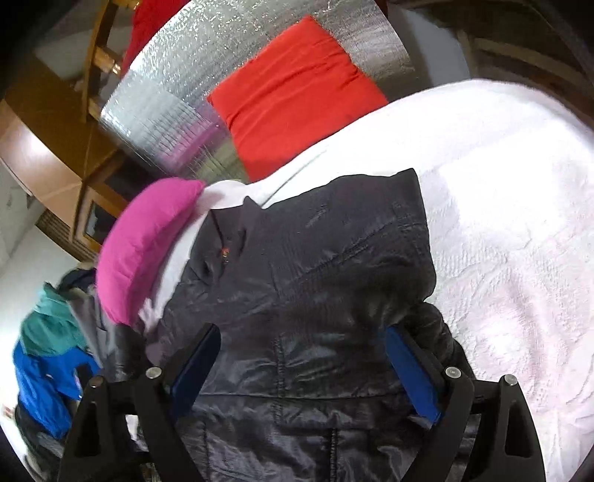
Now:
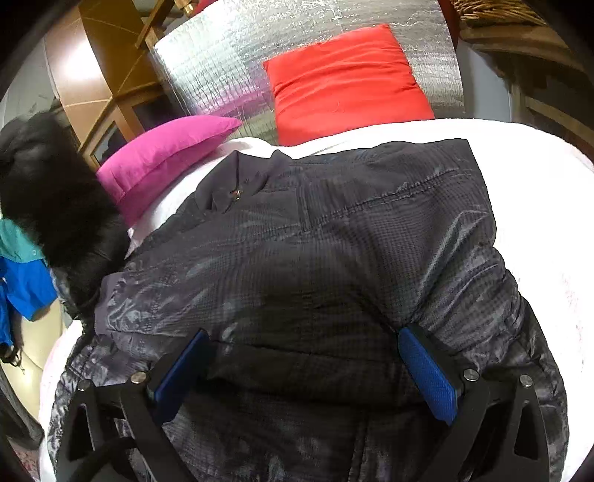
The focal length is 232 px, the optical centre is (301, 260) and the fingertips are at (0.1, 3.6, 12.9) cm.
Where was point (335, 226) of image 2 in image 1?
[305, 291]
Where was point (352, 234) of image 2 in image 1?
[319, 298]
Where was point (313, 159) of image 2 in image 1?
[278, 207]
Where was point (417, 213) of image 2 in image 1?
[365, 272]
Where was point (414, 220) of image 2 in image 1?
[363, 279]
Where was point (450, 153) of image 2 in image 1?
[391, 196]
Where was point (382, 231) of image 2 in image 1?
[342, 292]
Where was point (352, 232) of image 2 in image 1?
[318, 296]
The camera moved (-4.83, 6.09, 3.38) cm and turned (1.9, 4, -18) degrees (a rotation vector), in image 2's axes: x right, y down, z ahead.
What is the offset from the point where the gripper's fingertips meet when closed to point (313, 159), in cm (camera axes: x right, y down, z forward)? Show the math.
Same point in image 1: (278, 207)
Lens distortion: too large to triangulate
Estimated depth ≈ 28.0 cm
Right of the camera ≈ 1.6 cm
Down from the camera ≈ -13.1 cm
Offset = (right, down, depth) - fingertips = (1.6, -13.1, 28.0) - (0.1, 3.6, 12.9) = (1.5, -16.7, 15.1) cm
Would closing now pinch that exact spot? no
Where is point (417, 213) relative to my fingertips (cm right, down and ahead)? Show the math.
Same point in image 1: (365, 272)
Lens distortion: too large to triangulate
Estimated depth ≈ 13.6 cm
Right of the camera ≈ 7.6 cm
Down from the camera ≈ -3.1 cm
Offset = (right, down, depth) - fingertips = (7.6, -3.1, 13.6) - (0.1, 3.6, 12.9) = (7.5, -6.7, 0.7) cm
Would closing now pinch that exact spot? no
